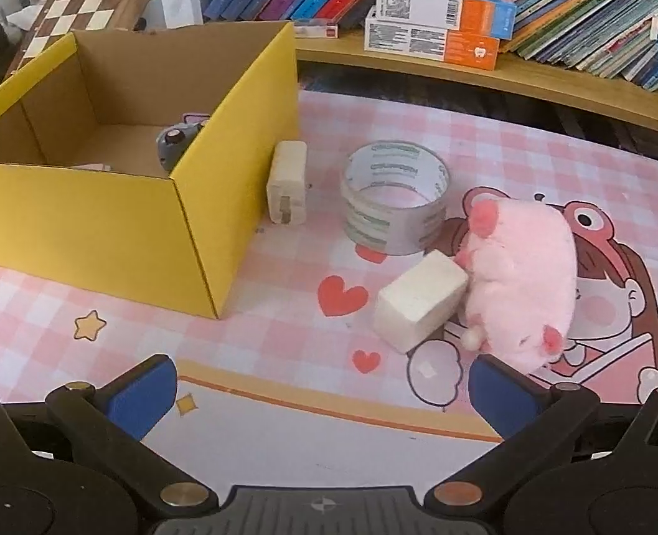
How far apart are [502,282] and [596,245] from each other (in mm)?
156

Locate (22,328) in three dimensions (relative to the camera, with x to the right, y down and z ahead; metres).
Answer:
(-0.228, 0.048, 0.289)

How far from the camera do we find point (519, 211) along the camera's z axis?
9.97 inches

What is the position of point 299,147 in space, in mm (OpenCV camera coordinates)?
(-23, -92, 351)

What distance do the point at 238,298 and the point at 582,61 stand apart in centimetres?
47.2

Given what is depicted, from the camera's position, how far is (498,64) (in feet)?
1.515

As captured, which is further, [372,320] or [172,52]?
[172,52]

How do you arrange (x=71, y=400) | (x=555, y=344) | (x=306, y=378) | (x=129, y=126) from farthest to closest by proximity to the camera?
(x=129, y=126) > (x=306, y=378) > (x=555, y=344) > (x=71, y=400)

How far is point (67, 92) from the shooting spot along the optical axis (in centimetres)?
39.1

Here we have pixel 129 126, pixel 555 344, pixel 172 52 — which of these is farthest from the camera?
pixel 129 126

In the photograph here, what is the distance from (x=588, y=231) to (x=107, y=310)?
0.387m

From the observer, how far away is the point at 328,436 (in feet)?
0.819

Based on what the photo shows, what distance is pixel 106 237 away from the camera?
0.253 metres

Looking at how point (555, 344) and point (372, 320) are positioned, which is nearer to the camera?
point (555, 344)

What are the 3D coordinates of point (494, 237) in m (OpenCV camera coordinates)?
(0.095, -0.017, 0.255)

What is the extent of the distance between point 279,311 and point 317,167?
0.153 m

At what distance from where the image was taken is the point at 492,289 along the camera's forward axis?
0.254 metres

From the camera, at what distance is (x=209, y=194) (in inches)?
9.88

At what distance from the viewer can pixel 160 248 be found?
250 millimetres

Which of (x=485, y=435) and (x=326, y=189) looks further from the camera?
(x=326, y=189)

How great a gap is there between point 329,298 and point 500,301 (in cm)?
11.5

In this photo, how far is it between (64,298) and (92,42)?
0.847ft

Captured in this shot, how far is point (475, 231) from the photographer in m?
0.262
